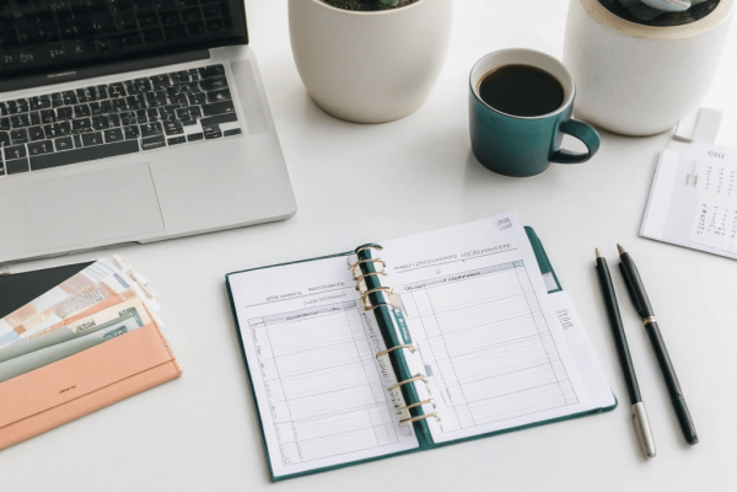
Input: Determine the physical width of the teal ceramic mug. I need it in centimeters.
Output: 8.9
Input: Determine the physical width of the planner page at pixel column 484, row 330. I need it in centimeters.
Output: 10.0
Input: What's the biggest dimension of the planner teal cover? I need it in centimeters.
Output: 23.5
